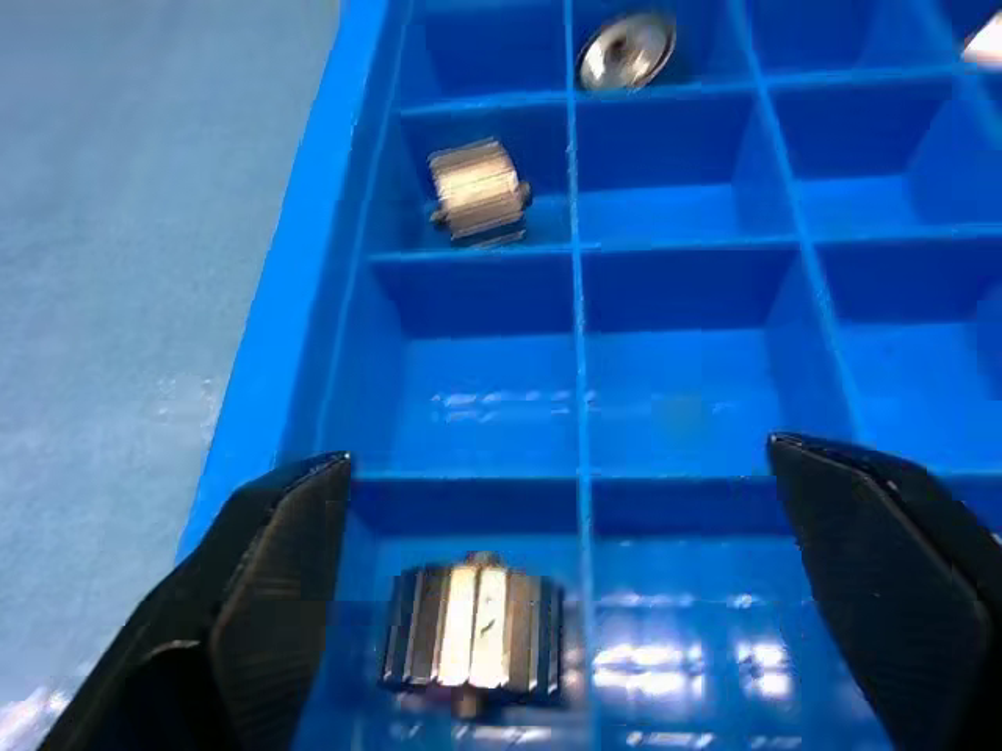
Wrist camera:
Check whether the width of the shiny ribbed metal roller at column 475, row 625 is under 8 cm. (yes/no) yes
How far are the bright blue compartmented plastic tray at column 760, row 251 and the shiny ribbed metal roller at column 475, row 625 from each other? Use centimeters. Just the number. 11
